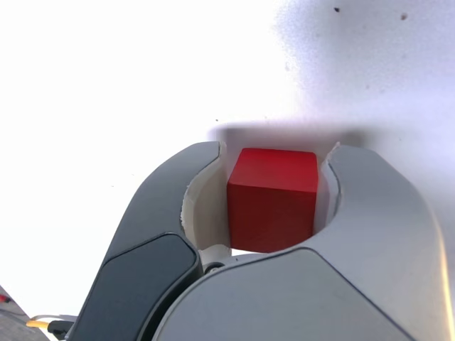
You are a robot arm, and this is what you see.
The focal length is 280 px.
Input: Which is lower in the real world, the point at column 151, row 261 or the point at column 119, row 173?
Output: It's the point at column 119, row 173.
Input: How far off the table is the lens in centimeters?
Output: It's 14 centimetres up.
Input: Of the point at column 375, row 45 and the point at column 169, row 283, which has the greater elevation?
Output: It's the point at column 169, row 283.
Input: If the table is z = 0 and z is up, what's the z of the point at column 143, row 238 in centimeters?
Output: Its height is 9 centimetres.
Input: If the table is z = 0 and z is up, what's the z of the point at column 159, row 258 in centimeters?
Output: Its height is 10 centimetres.
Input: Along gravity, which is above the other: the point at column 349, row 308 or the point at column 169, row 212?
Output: It's the point at column 349, row 308.
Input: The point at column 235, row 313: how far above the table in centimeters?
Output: It's 11 centimetres up.
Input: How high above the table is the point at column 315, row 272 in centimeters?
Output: It's 10 centimetres up.
